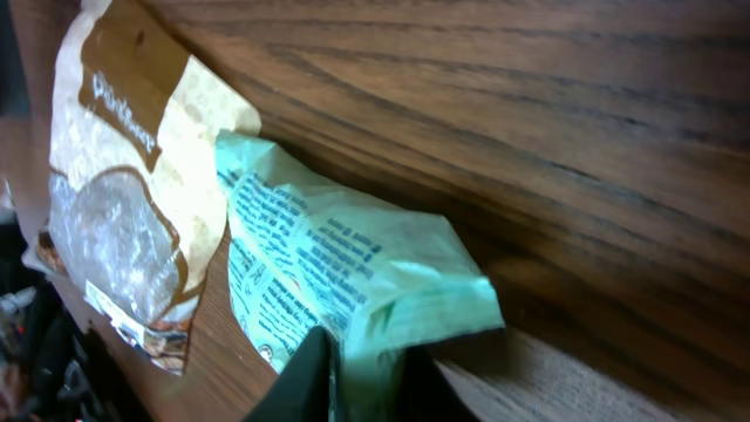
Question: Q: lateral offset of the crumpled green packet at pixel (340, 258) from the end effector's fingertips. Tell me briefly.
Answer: It comes to 0.7 cm left.

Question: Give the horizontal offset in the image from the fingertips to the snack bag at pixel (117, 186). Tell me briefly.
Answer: Roughly 13.6 cm left.

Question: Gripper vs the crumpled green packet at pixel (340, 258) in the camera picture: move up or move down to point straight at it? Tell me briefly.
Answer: The answer is up.

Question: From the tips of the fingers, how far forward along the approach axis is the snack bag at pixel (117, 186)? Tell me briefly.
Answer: The snack bag at pixel (117, 186) is 11.5 cm ahead.

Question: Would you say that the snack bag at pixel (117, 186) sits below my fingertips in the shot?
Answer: No.

